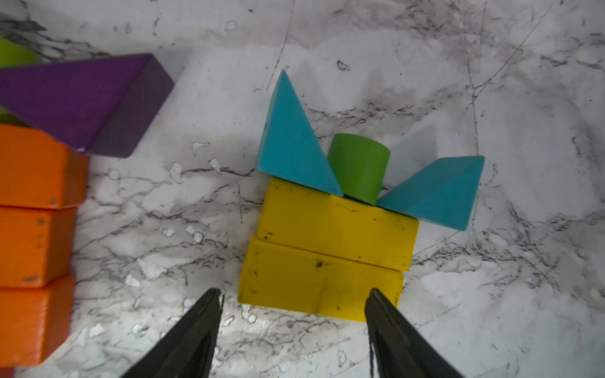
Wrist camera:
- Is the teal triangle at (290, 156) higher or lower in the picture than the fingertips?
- The teal triangle at (290, 156) is higher in the picture.
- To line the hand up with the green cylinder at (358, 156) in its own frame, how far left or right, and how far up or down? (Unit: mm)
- You'd move 32 millimetres right and 50 millimetres up.
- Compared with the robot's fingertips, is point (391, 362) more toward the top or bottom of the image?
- Point (391, 362) is closer to the bottom edge than the robot's fingertips.
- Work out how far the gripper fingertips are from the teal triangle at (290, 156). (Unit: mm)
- Estimated at 62 millimetres.
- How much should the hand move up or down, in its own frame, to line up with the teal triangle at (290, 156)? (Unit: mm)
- Shift 58 millimetres up.
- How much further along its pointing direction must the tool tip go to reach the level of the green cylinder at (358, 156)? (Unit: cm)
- Something like 4.4 centimetres.
